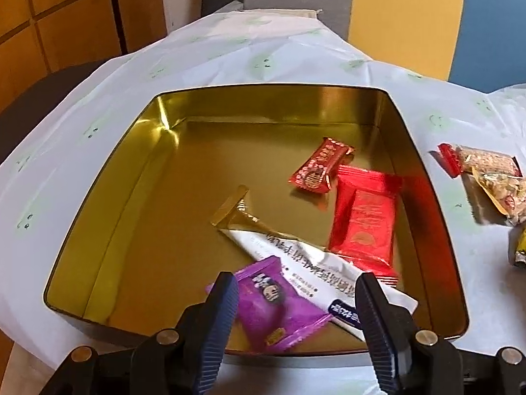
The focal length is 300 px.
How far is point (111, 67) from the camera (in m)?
0.513
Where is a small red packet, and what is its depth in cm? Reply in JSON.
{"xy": [319, 165], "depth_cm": 27.4}
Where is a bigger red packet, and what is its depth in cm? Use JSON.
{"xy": [367, 219], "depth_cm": 23.8}
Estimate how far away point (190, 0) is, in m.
1.154
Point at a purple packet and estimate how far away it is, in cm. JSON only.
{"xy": [271, 302], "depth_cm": 18.0}
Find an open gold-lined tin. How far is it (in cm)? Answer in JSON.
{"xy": [107, 208], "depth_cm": 23.6}
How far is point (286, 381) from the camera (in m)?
0.170
